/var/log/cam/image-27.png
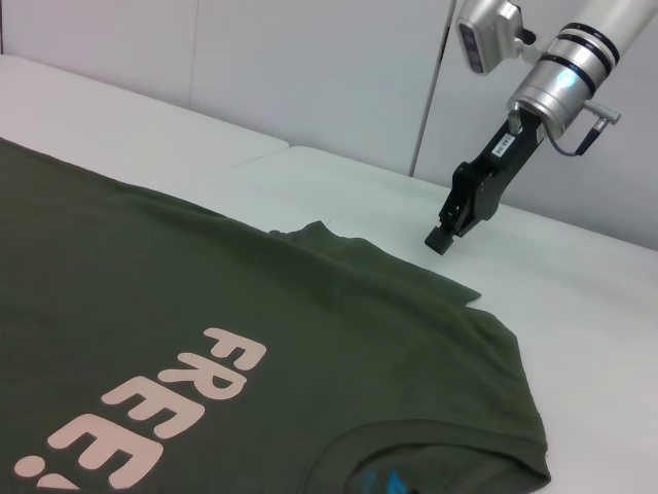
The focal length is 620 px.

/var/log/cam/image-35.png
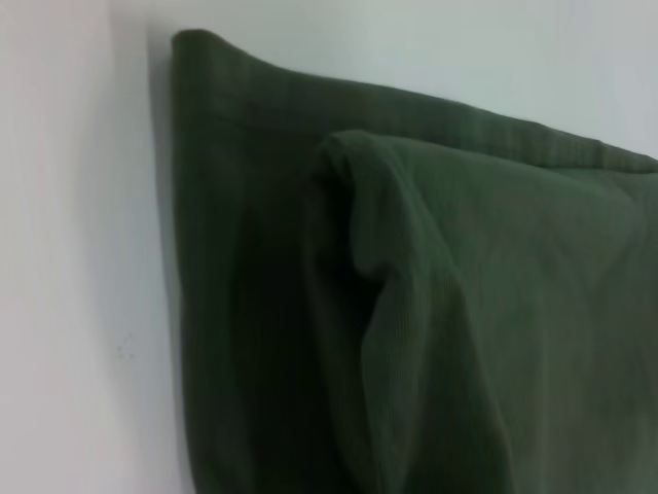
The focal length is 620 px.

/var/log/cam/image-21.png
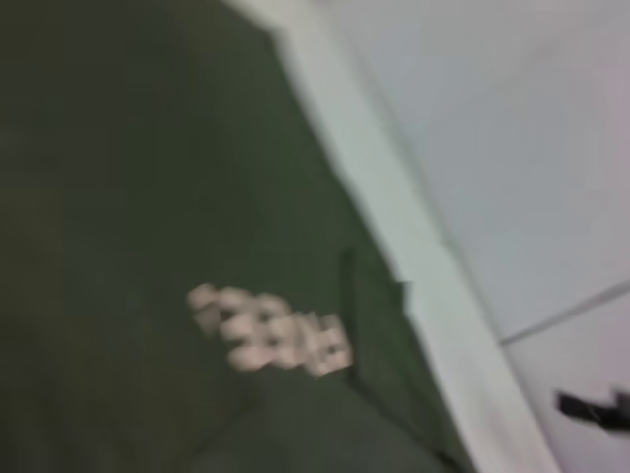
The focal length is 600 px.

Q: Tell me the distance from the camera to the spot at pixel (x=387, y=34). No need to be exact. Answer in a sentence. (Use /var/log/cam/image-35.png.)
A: The distance from the camera to the spot at pixel (x=387, y=34) is 22 centimeters.
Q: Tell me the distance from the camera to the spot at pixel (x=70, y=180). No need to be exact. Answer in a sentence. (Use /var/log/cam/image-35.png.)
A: Seen from the camera, the spot at pixel (x=70, y=180) lies at a depth of 14 centimeters.
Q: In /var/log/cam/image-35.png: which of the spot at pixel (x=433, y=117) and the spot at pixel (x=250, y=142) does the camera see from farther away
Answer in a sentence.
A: In terms of distance to the camera, between the spot at pixel (x=433, y=117) and the spot at pixel (x=250, y=142) the larger belongs to the spot at pixel (x=433, y=117).
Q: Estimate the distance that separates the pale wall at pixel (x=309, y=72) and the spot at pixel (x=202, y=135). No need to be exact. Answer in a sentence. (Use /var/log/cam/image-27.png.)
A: The distance of the pale wall at pixel (x=309, y=72) from the spot at pixel (x=202, y=135) is about 17 centimeters.
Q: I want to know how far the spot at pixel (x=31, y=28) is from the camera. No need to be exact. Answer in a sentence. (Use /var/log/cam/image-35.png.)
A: The estimated depth of the spot at pixel (x=31, y=28) from the camera is 13 centimeters.
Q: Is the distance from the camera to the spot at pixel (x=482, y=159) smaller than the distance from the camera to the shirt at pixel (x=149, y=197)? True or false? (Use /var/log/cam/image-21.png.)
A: False
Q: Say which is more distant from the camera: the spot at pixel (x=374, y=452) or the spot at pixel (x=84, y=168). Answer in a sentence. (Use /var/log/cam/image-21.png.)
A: Comparing how far the spot at pixel (x=374, y=452) and the spot at pixel (x=84, y=168) are from the camera, the farther is the spot at pixel (x=374, y=452).
